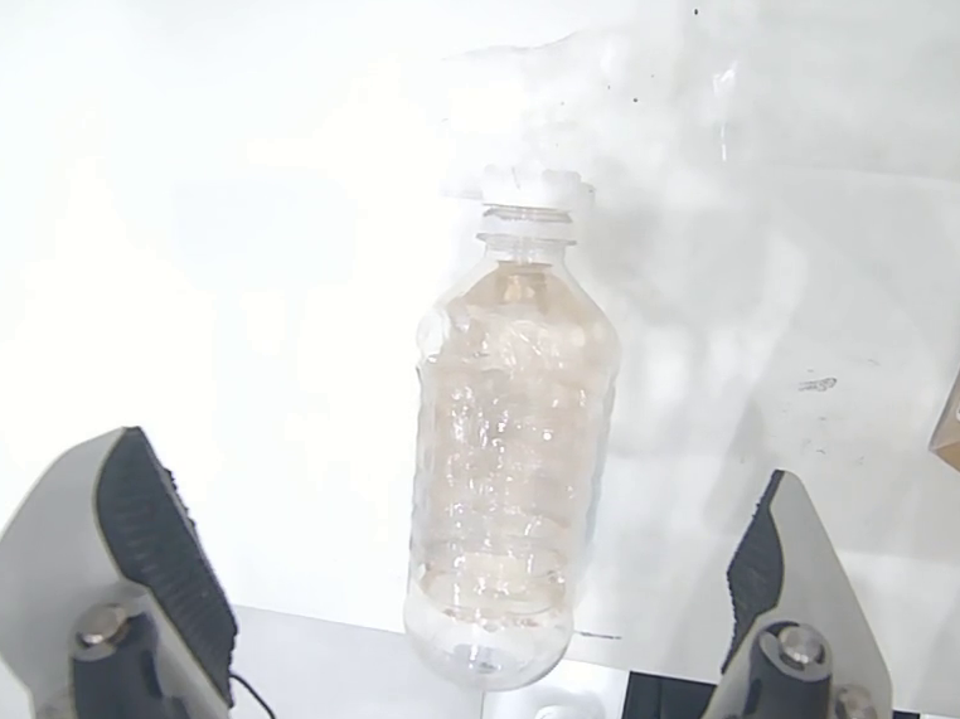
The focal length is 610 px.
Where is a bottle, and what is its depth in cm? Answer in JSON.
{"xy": [519, 355], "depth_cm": 18.1}
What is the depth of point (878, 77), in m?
0.186
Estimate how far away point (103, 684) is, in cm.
7.5
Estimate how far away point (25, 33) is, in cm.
22.0
